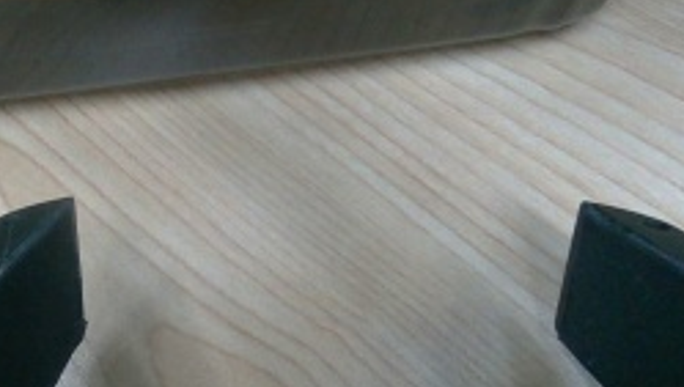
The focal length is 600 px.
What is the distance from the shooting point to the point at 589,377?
0.355ft

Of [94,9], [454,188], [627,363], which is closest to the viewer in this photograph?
[627,363]

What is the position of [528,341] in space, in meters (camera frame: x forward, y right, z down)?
(0.111, 0.033, 0.026)

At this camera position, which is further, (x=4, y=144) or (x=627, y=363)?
(x=4, y=144)

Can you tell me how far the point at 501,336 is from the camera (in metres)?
0.111

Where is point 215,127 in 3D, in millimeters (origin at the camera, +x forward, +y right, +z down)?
(130, -28, -15)

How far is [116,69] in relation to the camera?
0.122 m

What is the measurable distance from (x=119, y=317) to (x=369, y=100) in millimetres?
72

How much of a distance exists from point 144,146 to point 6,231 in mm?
54

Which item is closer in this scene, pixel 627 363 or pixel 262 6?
pixel 627 363

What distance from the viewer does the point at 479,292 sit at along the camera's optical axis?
11.5cm

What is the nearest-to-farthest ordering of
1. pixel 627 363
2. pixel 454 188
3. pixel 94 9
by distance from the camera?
1. pixel 627 363
2. pixel 94 9
3. pixel 454 188

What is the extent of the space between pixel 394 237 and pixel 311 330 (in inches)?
0.99

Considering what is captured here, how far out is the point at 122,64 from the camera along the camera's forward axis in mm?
121

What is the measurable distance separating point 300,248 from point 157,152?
0.038 metres

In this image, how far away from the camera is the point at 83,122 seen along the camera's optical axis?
0.128m

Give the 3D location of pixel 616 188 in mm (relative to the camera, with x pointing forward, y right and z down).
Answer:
(130, 55, -1)

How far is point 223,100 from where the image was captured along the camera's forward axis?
135 mm

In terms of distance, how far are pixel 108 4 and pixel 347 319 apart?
7.3 cm

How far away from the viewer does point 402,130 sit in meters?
0.133

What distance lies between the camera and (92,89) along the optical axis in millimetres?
128
